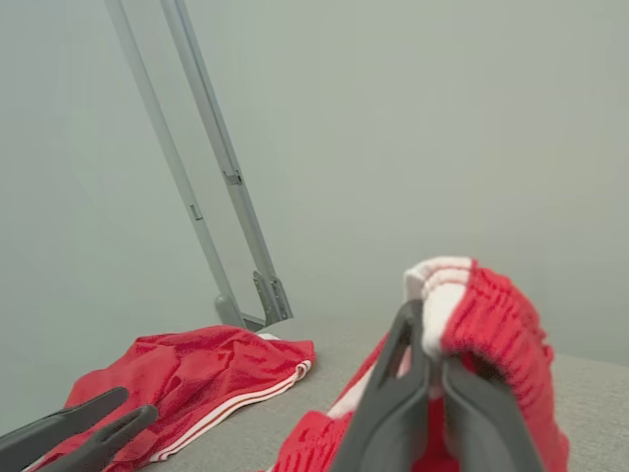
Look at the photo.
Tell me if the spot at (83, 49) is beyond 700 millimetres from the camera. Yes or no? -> yes
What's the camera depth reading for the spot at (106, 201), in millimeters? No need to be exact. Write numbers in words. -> one thousand fifty millimetres
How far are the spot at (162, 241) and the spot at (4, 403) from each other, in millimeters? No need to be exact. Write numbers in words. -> three hundred ninety-six millimetres
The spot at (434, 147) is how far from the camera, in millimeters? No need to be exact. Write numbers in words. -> eight hundred three millimetres
